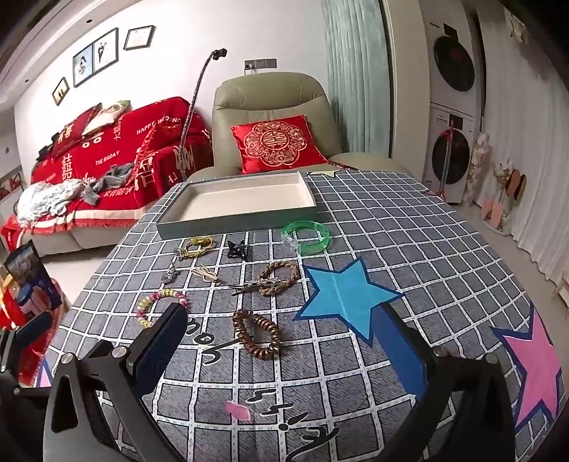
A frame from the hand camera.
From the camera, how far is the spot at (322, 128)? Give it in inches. 46.2
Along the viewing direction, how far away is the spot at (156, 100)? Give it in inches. 54.9
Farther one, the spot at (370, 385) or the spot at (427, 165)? spot at (427, 165)
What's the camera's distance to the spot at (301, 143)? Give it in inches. 39.9
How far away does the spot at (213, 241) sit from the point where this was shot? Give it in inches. 14.1
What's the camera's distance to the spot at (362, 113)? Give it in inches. 40.9
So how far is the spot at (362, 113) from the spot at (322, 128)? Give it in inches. 10.5
